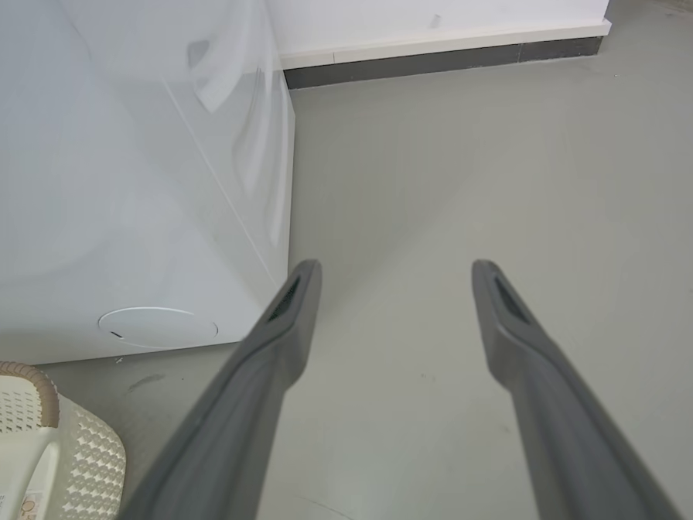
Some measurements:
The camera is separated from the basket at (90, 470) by 14.4 inches.
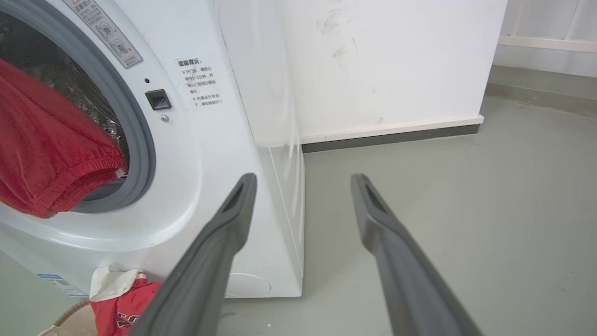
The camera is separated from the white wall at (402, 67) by 31.1 inches.
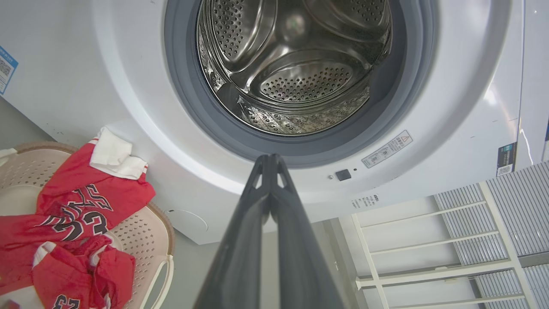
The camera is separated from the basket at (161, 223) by 16.4 inches.
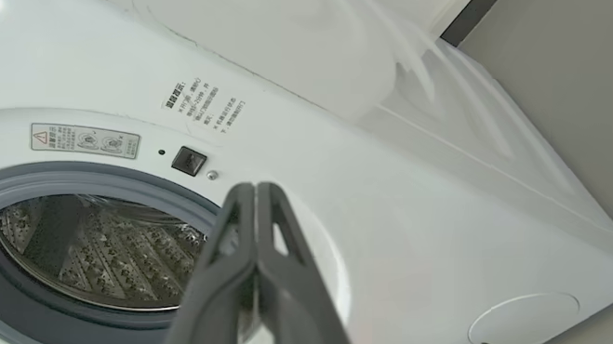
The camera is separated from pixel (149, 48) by 10.9 inches.
